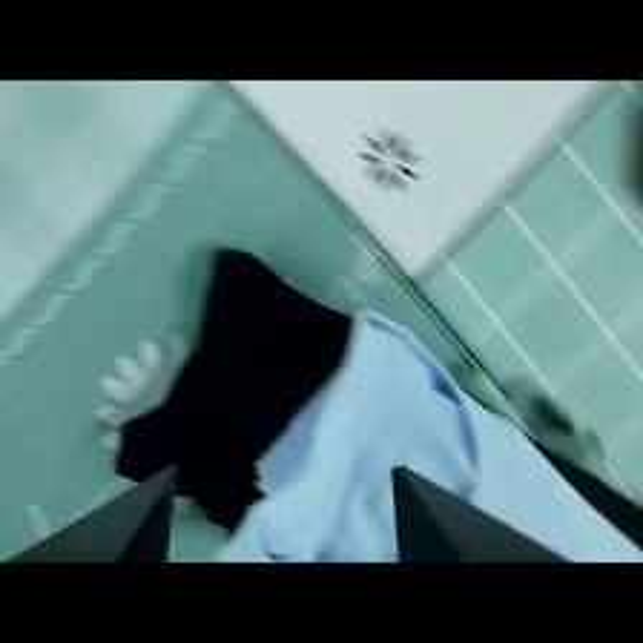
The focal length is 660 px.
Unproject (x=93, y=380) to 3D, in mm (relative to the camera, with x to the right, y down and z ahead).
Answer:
(-132, 16, 468)

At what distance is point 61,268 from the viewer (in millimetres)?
459

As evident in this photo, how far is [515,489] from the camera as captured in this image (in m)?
0.436

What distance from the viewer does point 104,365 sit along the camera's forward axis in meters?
0.466

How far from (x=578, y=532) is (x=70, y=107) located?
442 mm

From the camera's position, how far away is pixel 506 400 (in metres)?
0.452

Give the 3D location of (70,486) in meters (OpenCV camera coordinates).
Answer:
(-0.152, 0.094, 0.480)

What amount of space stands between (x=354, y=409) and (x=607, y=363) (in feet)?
0.575

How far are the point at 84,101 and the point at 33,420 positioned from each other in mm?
225

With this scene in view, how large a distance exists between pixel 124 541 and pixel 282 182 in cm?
33.7

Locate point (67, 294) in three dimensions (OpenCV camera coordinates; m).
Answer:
(-0.148, -0.045, 0.462)

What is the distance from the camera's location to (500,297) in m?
0.445

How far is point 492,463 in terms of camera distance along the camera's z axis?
0.432m

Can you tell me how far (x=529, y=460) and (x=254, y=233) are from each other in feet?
0.782

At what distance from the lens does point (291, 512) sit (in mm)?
436

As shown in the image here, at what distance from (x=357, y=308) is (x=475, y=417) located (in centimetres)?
10.6

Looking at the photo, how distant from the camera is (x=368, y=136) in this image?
0.437 metres

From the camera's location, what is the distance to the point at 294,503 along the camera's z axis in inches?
17.12
